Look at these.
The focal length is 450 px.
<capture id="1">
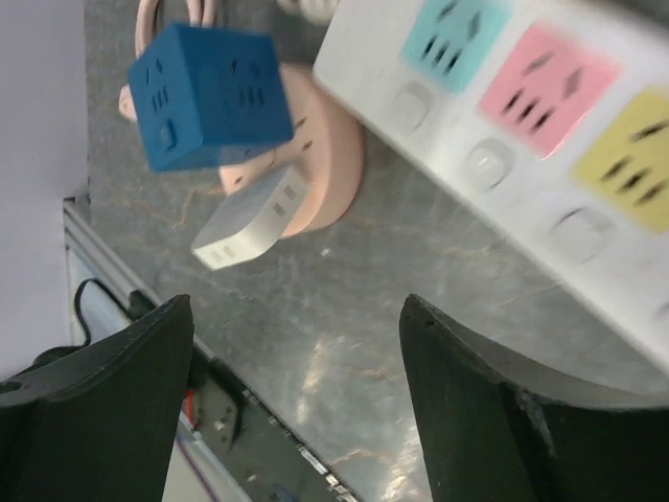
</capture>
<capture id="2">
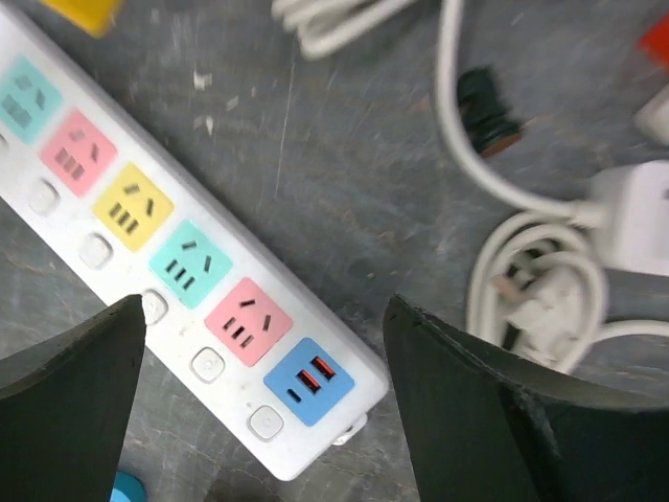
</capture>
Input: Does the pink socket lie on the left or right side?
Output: left
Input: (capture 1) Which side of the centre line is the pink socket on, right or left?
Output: right
